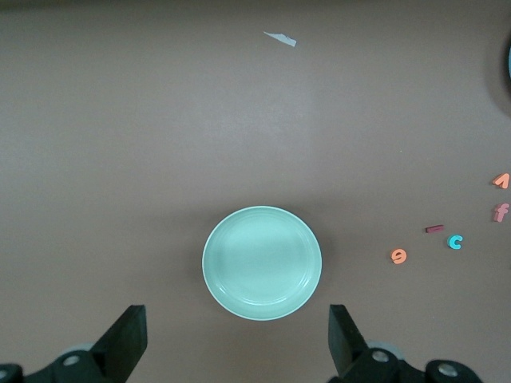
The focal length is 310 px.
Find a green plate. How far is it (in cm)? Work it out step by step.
Location: (261, 257)
Endpoints: (220, 222), (303, 304)
Apparent size = sqrt((303 - 220)^2 + (304 - 222)^2) = 117 px
Real size: about 19.6 cm
Distance = focal length * real size / apparent size = 310 * 19.6 / 117 = 51.9 cm
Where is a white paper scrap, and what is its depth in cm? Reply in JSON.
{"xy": [279, 36], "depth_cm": 49.0}
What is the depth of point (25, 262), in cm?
53.4
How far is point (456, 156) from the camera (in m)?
0.515
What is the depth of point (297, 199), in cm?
52.3
